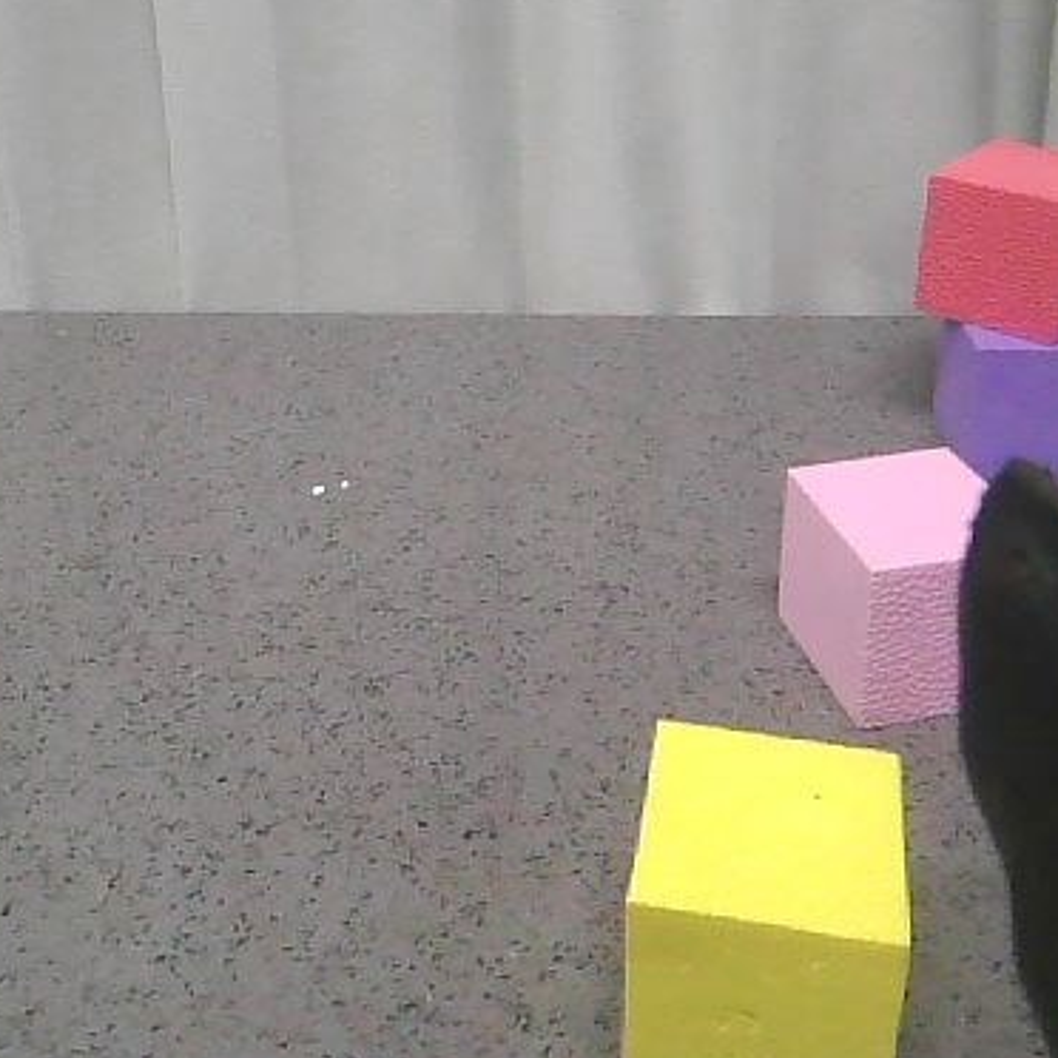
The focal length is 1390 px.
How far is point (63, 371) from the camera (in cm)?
68.8
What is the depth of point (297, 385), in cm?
66.7
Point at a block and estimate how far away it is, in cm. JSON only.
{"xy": [766, 914], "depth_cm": 29.8}
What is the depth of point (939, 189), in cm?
56.1
